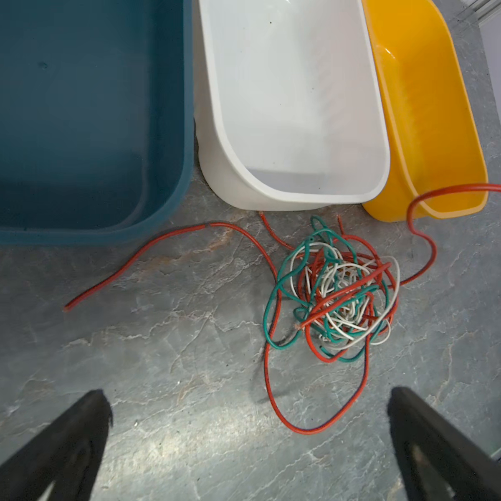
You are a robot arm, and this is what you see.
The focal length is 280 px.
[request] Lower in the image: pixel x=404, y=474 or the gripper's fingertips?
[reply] Pixel x=404, y=474.
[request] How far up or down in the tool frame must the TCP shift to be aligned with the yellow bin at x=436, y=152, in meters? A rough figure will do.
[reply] Up: 0.03 meters.
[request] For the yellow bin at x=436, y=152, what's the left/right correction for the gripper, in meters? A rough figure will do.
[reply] Right: 0.25 meters.
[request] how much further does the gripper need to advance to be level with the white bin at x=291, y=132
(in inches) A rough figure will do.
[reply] Approx. 9 inches.
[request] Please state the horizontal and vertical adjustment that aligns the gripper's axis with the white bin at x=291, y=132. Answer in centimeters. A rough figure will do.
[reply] Right: 5 centimeters and up: 6 centimeters.
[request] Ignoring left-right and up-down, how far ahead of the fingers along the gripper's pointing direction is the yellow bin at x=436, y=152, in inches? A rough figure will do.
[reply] Approx. 12 inches.
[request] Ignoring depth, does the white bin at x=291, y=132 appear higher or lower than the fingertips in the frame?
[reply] Higher.
